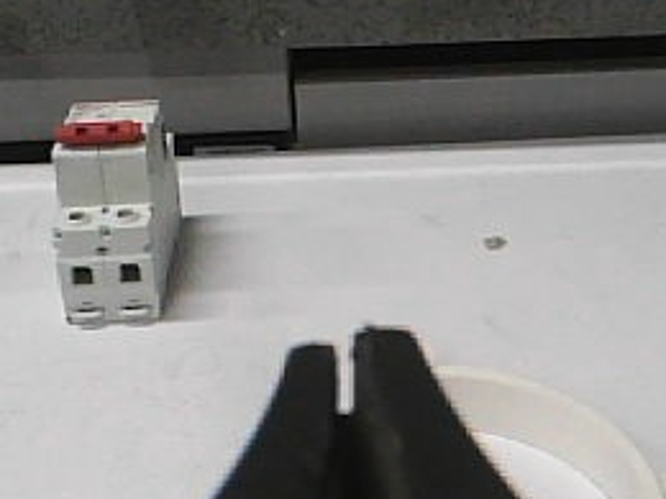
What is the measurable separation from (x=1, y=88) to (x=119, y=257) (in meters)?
0.15

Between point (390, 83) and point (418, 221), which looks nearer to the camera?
point (418, 221)

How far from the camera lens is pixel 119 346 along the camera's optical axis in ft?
1.55

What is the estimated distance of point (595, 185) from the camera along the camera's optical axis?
55.9 centimetres

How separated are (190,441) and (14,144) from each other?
9.10 inches

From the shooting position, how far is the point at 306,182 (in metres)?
0.57

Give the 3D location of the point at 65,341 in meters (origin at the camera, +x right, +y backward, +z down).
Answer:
(-0.099, -0.477, 0.034)

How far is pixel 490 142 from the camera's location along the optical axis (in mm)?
602

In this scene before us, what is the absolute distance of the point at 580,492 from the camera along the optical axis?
0.40 metres

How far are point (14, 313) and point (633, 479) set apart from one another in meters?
0.24

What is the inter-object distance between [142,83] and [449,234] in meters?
0.16

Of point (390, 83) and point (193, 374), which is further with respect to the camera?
point (390, 83)

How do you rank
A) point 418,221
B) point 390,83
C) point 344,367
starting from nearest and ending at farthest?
point 344,367
point 418,221
point 390,83

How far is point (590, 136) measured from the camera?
60.1 cm

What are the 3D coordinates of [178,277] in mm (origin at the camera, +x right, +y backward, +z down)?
(-62, -509, 11)

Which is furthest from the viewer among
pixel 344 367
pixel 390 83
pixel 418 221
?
pixel 390 83

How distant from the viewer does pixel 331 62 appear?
59.2cm

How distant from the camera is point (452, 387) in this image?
41.8 centimetres

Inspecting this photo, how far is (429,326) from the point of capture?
47.4 cm

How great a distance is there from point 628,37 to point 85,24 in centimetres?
24.3

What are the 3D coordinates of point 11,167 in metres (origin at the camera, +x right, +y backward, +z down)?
(-0.153, -0.601, -0.039)

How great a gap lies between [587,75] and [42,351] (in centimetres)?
27.9
